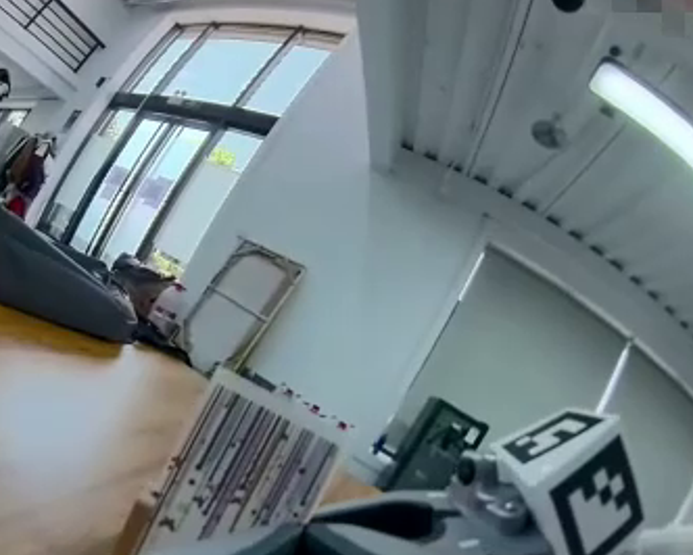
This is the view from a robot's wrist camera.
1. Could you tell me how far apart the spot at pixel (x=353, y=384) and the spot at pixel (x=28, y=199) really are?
5334 mm
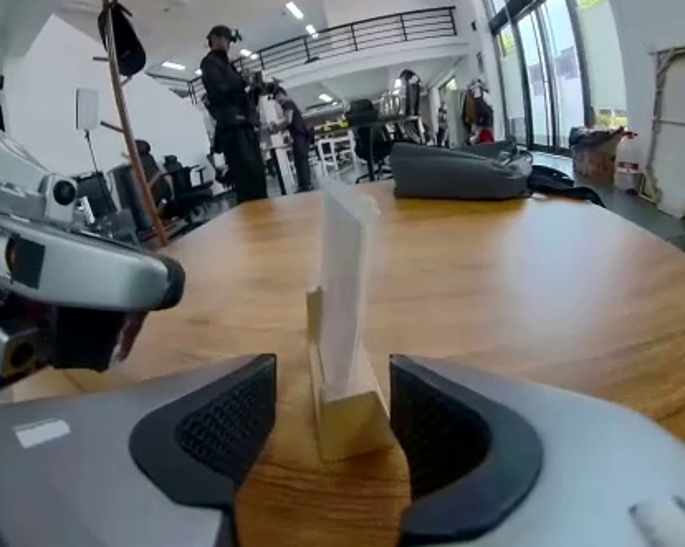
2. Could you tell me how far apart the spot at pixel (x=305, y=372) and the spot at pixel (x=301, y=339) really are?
42 mm
